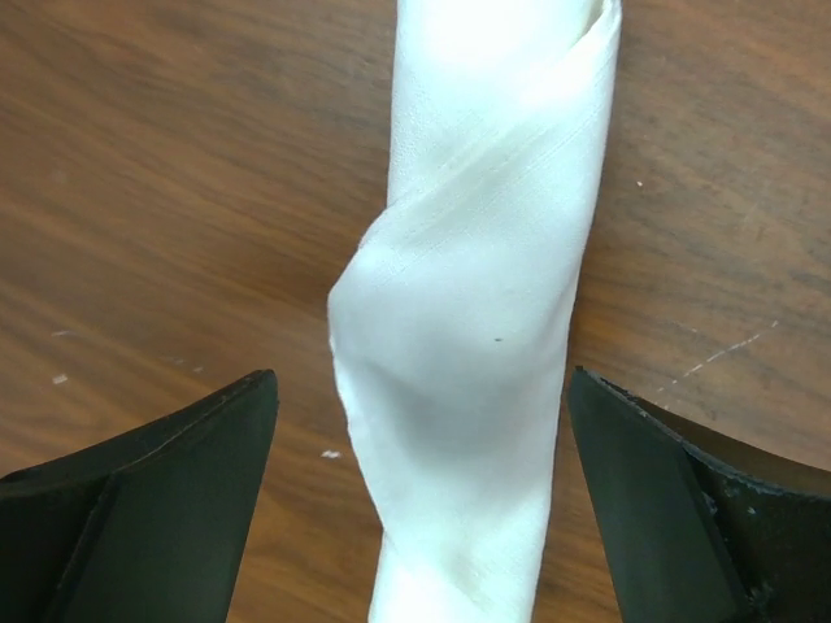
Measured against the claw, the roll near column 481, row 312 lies right.
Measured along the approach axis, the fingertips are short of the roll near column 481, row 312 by 22 millimeters.
